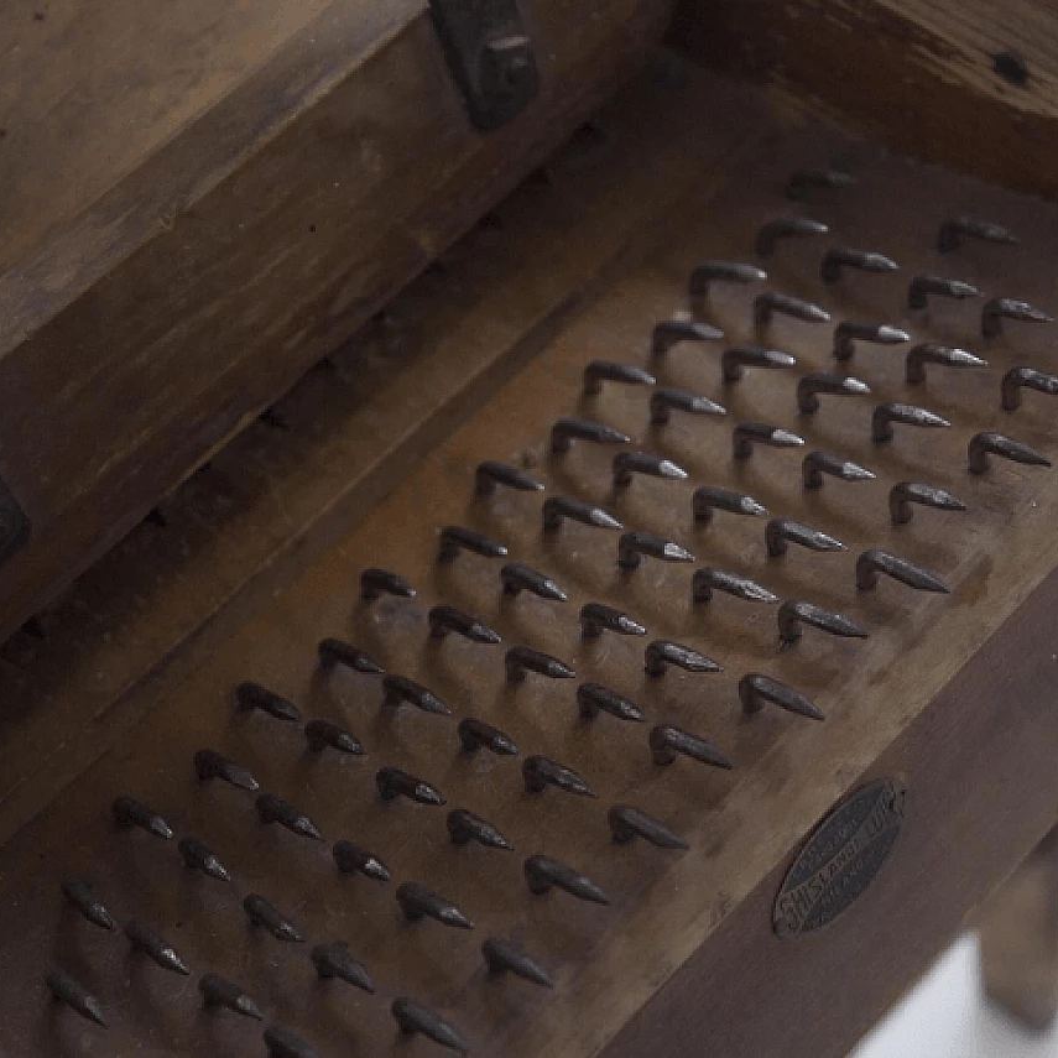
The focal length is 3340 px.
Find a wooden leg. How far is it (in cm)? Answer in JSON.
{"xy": [1038, 923], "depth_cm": 136.3}
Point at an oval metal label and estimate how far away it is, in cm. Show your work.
Pixel: (840, 858)
Opposite edges: (781, 934), (901, 781)
Apparent size = √((901 - 781)² + (934 - 781)²) = 194 px
True size ≈ 5.5 cm
Distance = focal length × true size / apparent size = 3340 × 5.5 / 194 = 94.7 cm
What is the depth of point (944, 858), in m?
0.982
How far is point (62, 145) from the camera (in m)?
0.946
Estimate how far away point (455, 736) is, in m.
0.954
